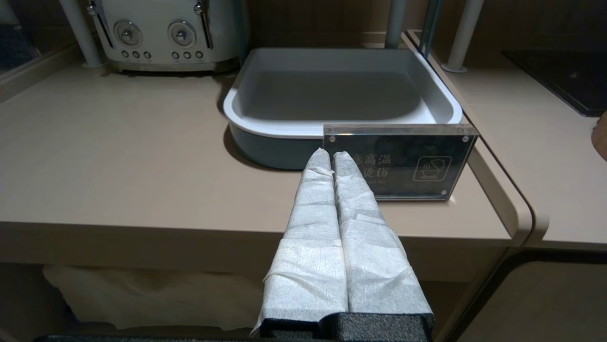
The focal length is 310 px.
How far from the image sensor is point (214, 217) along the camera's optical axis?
1.066 ft

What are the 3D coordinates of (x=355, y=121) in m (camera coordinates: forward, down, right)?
(0.457, -0.079, 0.076)

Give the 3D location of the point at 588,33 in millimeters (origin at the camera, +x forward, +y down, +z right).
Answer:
(729, -336, 675)

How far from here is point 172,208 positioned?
1.100 feet

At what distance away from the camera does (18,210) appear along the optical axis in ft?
1.100

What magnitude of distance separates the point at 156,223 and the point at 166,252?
42 mm

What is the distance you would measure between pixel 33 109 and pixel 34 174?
7.72 inches

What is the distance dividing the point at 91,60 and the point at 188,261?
1.763 ft

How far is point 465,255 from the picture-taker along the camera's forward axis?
12.58 inches

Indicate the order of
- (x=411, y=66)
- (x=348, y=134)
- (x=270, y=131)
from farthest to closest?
(x=411, y=66) > (x=270, y=131) > (x=348, y=134)

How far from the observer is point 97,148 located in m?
0.420

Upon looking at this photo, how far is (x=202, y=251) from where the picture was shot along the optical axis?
1.109 ft

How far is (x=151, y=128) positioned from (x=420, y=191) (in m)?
0.382

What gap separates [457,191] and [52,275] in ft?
1.710

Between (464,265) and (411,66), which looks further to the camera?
(411,66)

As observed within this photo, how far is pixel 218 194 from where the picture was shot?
13.80 inches

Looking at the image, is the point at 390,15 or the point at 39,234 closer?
the point at 39,234

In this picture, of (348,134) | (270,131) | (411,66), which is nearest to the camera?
(348,134)

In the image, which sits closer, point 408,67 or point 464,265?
point 464,265

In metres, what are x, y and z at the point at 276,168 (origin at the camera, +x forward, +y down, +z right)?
(0.383, -0.008, -0.034)

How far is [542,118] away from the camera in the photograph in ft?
1.547

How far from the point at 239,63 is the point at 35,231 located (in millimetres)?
443

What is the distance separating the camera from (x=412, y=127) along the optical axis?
0.289 m
